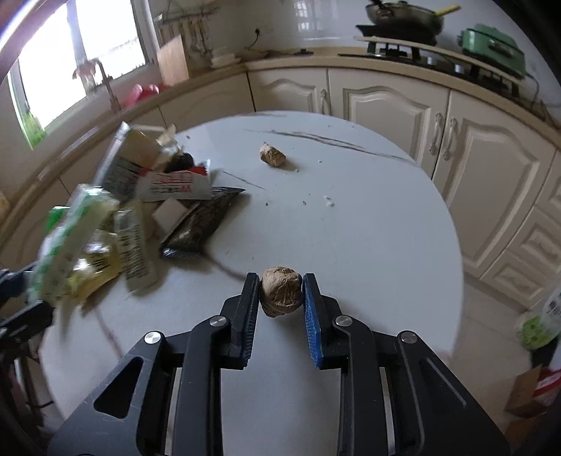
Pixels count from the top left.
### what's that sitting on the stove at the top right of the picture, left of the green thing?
it's a dark cooking pan with a handle.

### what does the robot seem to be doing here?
it seems to be picking up or putting down a small brownish lump on the table.

### Need depth of pixel column 202, row 307 from the camera.
137 millimeters

### Roughly how far is pixel column 202, row 307 from the white round table at column 368, row 253 in the actual scene?
125 millimeters

### What's the 3D distance pixel column 447, row 196 to the crumpled brown paper ball at column 281, row 291?
786 millimeters

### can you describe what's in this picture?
a black two-fingered gripper reaches over a white table with packets and other small items piled on the left, in a kitchen with cream cabinets.

